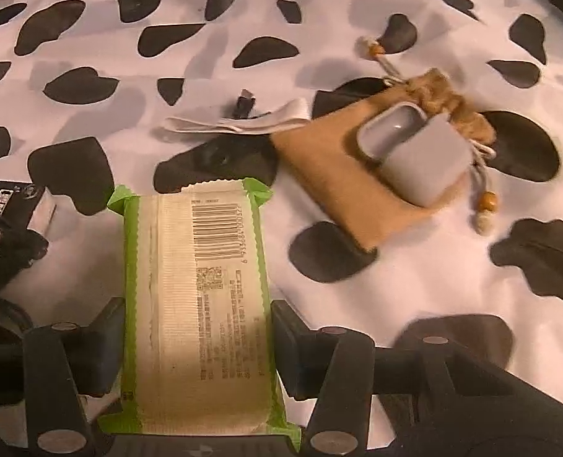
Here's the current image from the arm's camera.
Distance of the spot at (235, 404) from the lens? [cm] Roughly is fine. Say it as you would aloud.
Twelve centimetres
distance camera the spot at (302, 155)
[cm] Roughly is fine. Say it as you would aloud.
Twenty-seven centimetres
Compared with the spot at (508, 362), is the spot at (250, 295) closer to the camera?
Yes
